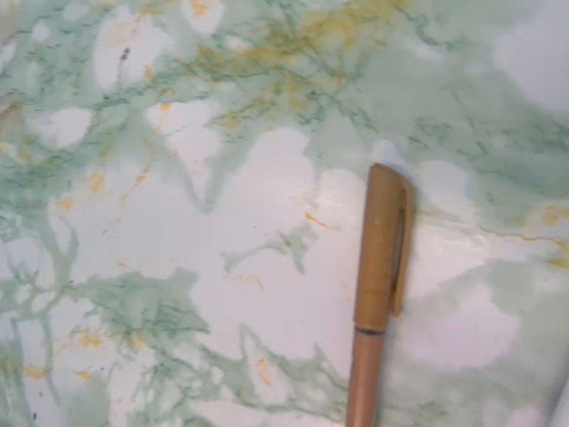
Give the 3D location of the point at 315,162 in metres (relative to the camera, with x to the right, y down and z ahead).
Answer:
(0.013, -0.020, 0.181)

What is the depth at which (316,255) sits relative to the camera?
0.182 metres

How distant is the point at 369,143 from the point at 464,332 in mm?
75

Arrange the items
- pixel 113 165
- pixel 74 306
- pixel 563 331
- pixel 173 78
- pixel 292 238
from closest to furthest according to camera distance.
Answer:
1. pixel 563 331
2. pixel 292 238
3. pixel 173 78
4. pixel 113 165
5. pixel 74 306

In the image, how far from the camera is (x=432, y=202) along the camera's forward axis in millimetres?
160

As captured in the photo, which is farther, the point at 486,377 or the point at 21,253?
the point at 21,253

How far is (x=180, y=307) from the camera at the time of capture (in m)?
0.218

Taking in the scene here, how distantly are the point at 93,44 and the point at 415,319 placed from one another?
0.744 ft

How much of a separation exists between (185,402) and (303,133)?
14.4cm

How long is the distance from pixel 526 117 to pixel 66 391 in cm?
29.0

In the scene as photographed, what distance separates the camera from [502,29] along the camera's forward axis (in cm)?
14.9

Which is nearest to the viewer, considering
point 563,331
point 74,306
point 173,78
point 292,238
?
point 563,331

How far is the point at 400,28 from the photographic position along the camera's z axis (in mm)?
164

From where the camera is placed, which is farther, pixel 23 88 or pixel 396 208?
pixel 23 88

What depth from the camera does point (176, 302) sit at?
21.8cm

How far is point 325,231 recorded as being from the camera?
180mm

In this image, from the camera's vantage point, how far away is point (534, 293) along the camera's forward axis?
14.6 centimetres

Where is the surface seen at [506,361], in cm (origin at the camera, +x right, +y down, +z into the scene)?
(7.6, 4.8, 15.0)

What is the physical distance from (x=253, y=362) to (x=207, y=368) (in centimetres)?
2.9

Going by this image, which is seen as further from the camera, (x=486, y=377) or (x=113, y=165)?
(x=113, y=165)

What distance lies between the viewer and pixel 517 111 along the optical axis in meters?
0.147

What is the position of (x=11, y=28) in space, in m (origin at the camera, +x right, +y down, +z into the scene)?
(-0.193, -0.123, 0.286)

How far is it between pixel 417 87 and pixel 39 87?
24.3 centimetres
